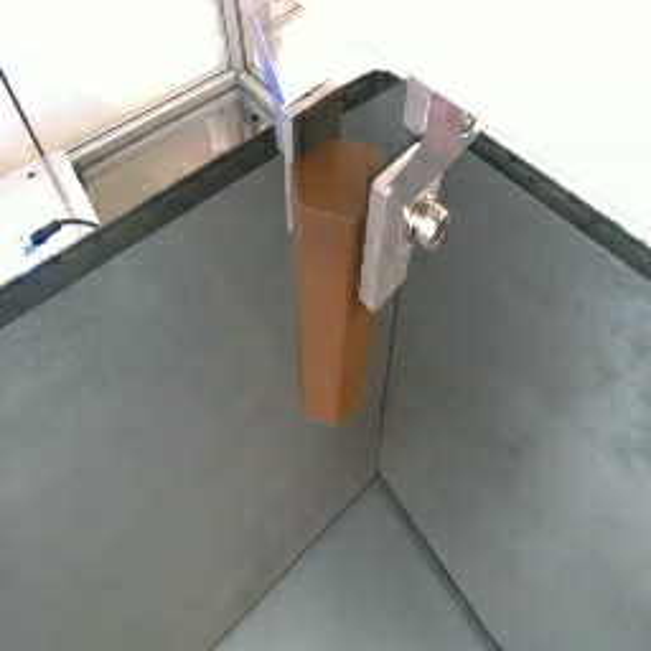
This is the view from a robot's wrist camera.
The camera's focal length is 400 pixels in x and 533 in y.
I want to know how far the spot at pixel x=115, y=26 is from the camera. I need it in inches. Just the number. 25.3
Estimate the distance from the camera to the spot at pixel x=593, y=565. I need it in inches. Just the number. 9.6
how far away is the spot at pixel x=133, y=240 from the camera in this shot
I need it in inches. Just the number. 10.2
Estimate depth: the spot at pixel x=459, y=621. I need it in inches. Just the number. 11.4
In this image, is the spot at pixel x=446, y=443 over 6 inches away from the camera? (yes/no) yes
